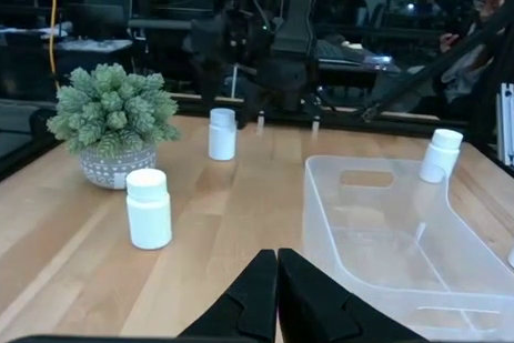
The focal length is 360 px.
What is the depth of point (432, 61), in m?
0.663
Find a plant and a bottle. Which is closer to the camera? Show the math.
Plant: at (117, 107), depth ≈ 39.6 cm
Bottle: at (147, 189), depth ≈ 33.1 cm
Compare the depths: 33.1 < 39.6
Answer: bottle
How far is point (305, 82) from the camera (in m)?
0.465
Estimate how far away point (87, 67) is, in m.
2.075
